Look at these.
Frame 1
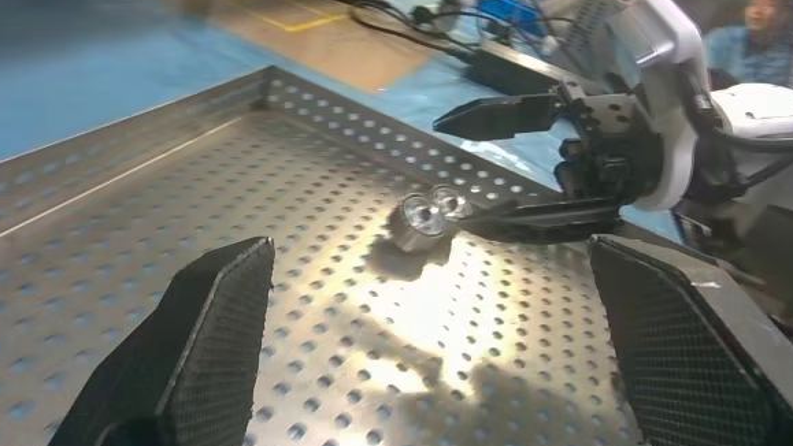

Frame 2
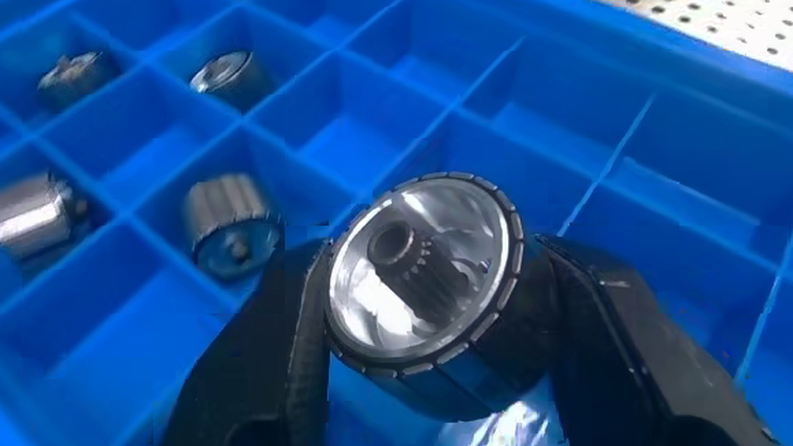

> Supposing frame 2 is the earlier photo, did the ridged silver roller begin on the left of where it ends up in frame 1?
Yes.
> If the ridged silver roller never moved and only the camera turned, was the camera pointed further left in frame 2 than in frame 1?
No.
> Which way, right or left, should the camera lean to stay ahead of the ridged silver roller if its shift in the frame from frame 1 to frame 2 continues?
Left.
